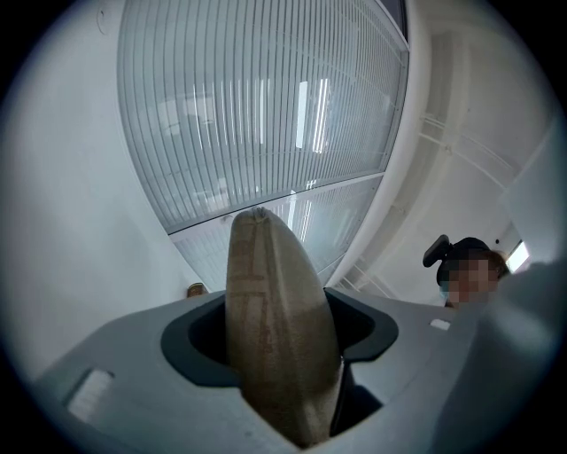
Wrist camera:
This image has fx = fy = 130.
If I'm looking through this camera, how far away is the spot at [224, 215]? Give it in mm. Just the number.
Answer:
417
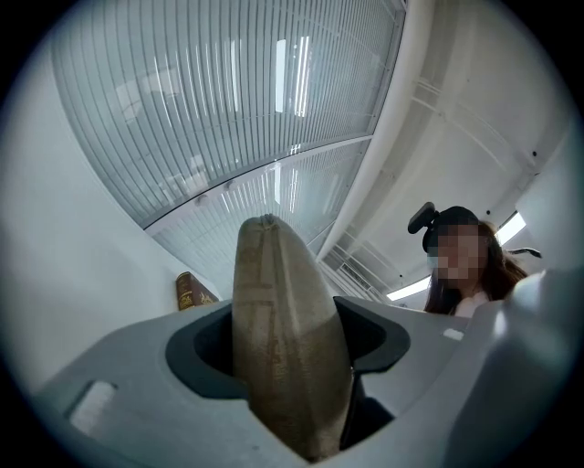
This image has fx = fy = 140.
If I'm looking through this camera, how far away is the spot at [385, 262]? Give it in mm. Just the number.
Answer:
2879
